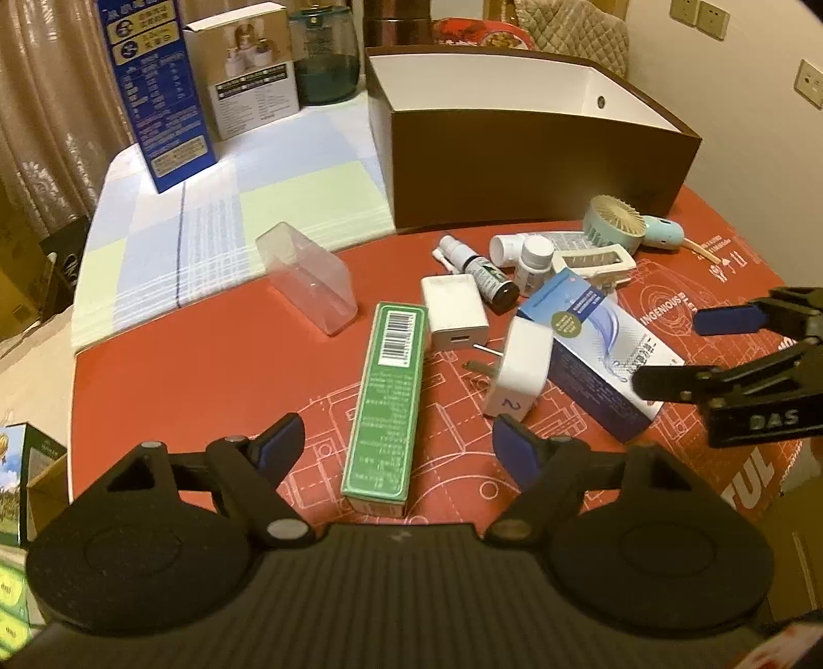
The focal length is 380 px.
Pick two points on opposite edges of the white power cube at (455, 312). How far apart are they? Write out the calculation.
Physical span ≈ 5.6 cm
Edge pixels: (449, 275), (462, 348)
Span in pixels = √((462 - 449)² + (348 - 275)²) = 74 px
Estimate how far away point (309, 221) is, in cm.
36.1
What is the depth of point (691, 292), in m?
0.31
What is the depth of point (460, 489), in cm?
21.4
